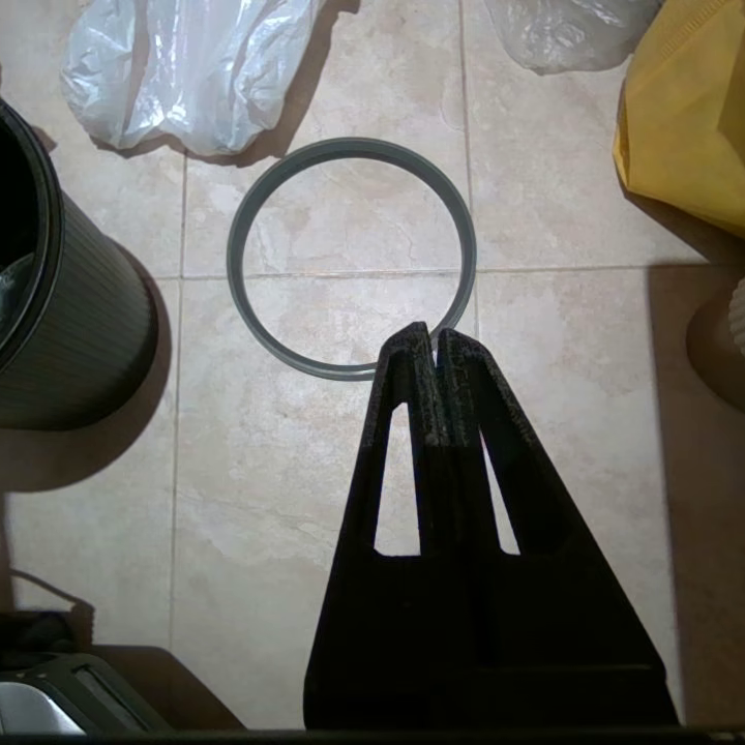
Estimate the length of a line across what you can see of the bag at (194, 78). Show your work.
Actual span ≈ 22.4 cm
Edge pixels: (61, 78), (292, 78)
Span in pixels = 292 - 61 = 231 px
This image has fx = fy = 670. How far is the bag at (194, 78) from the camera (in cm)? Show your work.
Depth = focal length * actual span / span in pixels = 670 * 22.4 / 231 = 65.0 cm
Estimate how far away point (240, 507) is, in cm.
65.9
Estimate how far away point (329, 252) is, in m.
0.694
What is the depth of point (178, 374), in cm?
68.0
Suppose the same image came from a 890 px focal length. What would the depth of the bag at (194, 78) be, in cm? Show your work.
Depth = focal length * actual span / span in pixels = 890 * 22.4 / 231 = 86.3 cm
